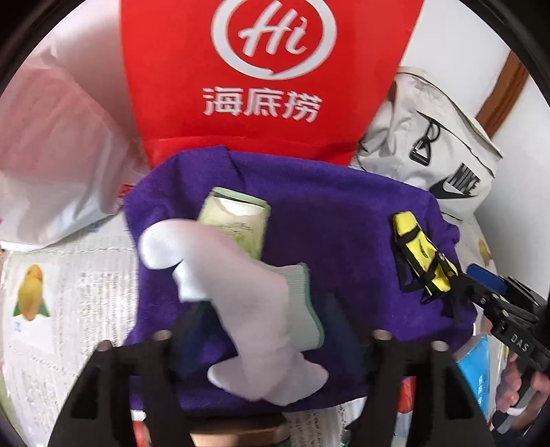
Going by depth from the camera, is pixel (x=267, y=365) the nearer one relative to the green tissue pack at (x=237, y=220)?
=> yes
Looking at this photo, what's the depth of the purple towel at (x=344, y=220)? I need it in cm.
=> 21.7 centimetres, roughly.
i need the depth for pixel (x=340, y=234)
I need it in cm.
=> Its depth is about 20.7 centimetres.
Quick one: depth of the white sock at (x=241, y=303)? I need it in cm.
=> I'd estimate 8.7 centimetres.
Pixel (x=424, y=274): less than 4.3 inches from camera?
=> no
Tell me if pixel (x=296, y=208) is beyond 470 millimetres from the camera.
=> no
